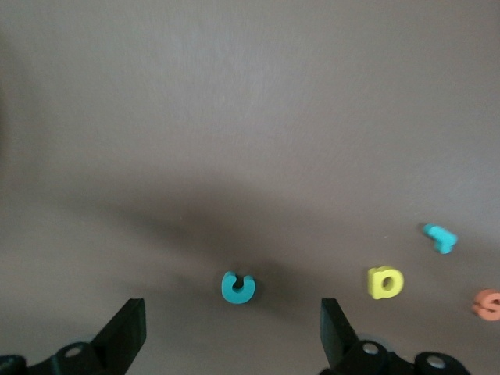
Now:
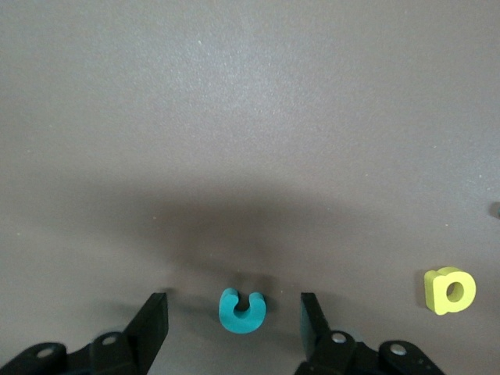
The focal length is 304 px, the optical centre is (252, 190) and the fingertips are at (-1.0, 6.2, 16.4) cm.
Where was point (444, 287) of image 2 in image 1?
[380, 279]
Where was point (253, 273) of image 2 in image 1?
[248, 261]
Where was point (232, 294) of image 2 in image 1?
[232, 275]
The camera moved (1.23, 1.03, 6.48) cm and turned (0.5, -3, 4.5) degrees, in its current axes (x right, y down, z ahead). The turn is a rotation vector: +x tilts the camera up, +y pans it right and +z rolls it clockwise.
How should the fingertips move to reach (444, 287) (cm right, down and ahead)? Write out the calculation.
Match in image 1: (380, 279)
Lens distortion: small
Without the rotation = (380, 279) rotated by (-0.5, 3, -4.5) degrees = (406, 273)
Parallax in x = 406 - 444 = -38 px
Pixels from centre = 406 - 252 = 154 px
Depth = (focal length * move right - pixels from centre * move ahead) / parallax = (304 * 1.23 - 154 * 6.48) / (-38) = (373.92 - 997.92) / (-38) = -624 / (-38) = 16.4 cm
Right of the camera: about 10.5 cm
Down from the camera: about 5.3 cm
Offset = (right, down, depth) - fingertips = (10.5, 5.3, 16.4) - (-1.0, 6.2, 16.4) = (11.5, -0.9, 0.0) cm
If I closed now, would that point be between the fingertips? no
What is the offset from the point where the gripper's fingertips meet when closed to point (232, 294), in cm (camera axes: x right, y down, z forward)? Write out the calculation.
Match in image 1: (232, 275)
Lens distortion: small
Without the rotation = (232, 275) rotated by (-0.5, 3, -4.5) degrees = (255, 278)
Parallax in x = 255 - 232 = 23 px
Pixels from centre = 255 - 252 = 3 px
Depth = (focal length * move right - pixels from centre * move ahead) / parallax = (304 * 1.23 - 3 * 6.48) / 23 = (373.92 - 19.44) / 23 = 354.48 / 23 = 15.4 cm
Right of the camera = (x - centre x) * depth / focal length = (232 - 252) * 15.4 / 304 = -1.0 cm
Down from the camera = (y - centre y) * depth / focal length = (294 - 190) * 15.4 / 304 = 5.3 cm
Offset = (right, down, depth) - fingertips = (-1.0, 5.3, 15.4) - (-1.0, 6.2, 16.4) = (0.0, -0.9, -1.0) cm
If I closed now, would that point be between the fingertips? maybe
